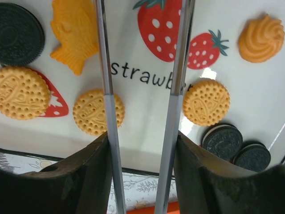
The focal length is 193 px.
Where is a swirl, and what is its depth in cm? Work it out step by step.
Pixel: (261, 37)
Opposite edges: (242, 30), (281, 48)
Size in pixels = √((281 - 242)² + (48 - 30)²) = 43 px
Actual size ≈ 3.9 cm
Depth = focal length × actual size / size in pixels = 193 × 3.9 / 43 = 17.5 cm
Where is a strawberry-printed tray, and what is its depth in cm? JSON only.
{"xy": [265, 89], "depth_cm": 20.4}
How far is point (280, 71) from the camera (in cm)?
19.8
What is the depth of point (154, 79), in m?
0.187
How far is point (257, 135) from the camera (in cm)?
22.8
